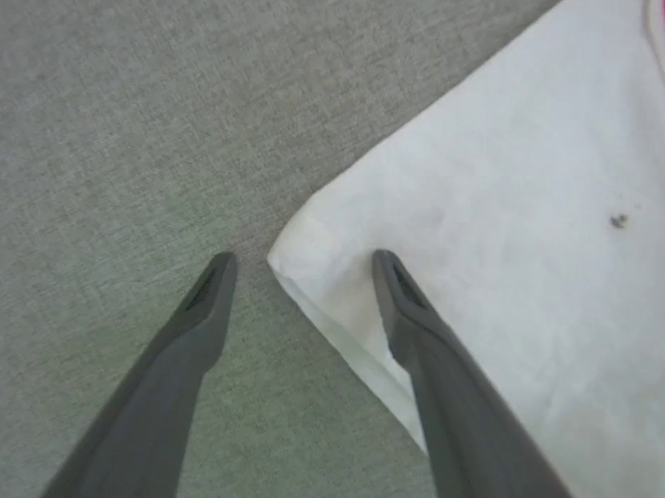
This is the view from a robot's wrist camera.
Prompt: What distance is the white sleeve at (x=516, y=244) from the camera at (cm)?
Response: 10.9 centimetres

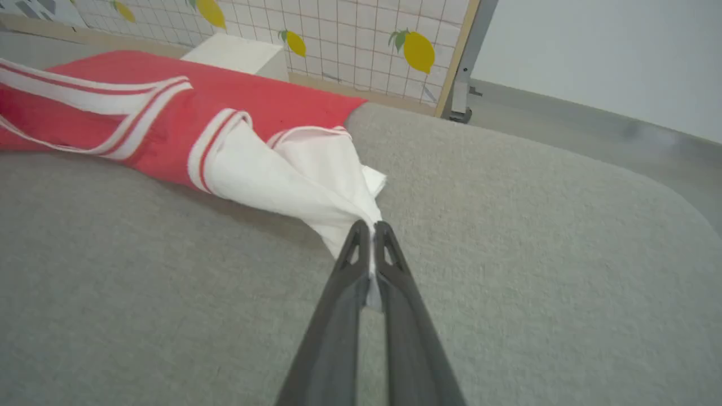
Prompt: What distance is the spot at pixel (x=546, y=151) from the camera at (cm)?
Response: 27.8 centimetres

